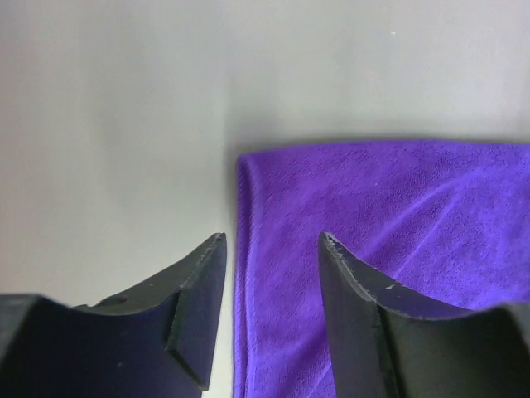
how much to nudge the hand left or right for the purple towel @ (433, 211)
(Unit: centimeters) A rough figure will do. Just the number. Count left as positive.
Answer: -12
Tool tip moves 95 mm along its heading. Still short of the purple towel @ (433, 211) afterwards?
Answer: no
